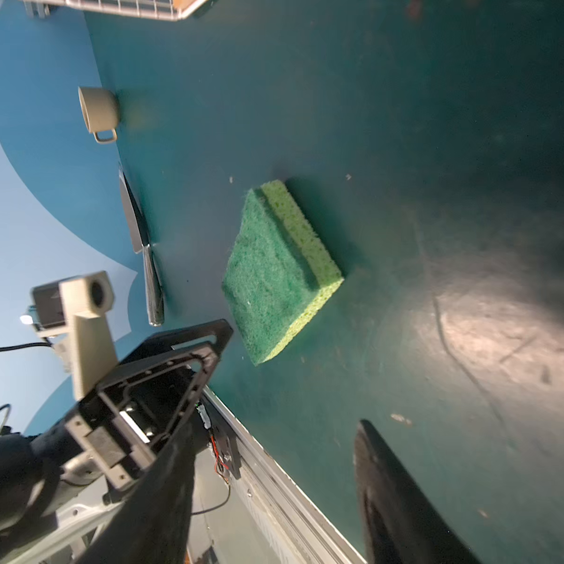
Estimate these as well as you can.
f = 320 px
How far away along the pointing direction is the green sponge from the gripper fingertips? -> Roughly 9.9 cm
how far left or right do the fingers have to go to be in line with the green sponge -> 0.8 cm to the right
